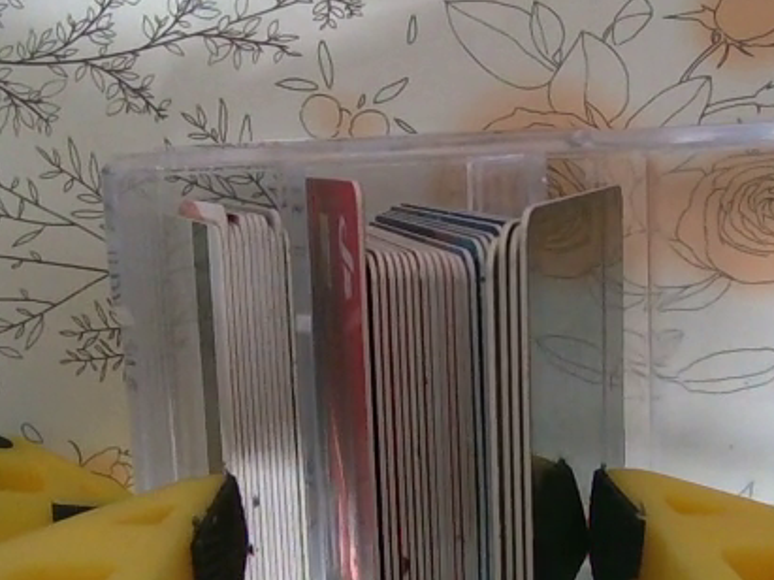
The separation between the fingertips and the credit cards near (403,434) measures 1.1 centimetres.
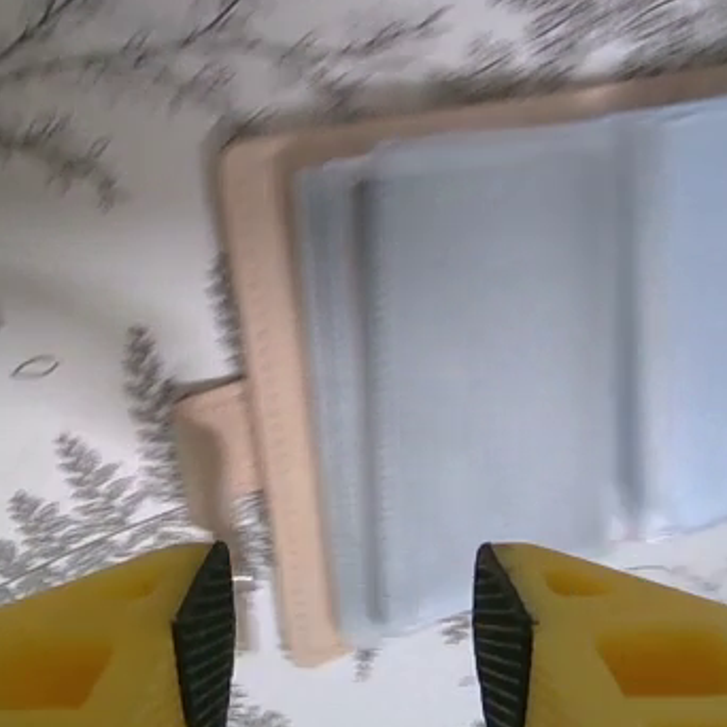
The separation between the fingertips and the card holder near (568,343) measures 9.8 centimetres.
